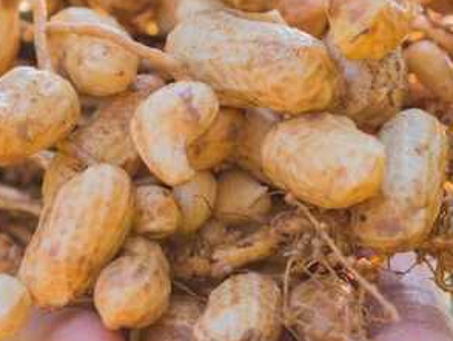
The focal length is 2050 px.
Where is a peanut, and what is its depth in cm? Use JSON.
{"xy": [255, 62], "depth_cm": 40.2}
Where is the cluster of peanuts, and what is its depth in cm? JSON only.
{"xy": [244, 74], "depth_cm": 40.4}
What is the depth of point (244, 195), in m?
0.422
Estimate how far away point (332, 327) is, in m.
0.408
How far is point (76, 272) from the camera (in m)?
0.403
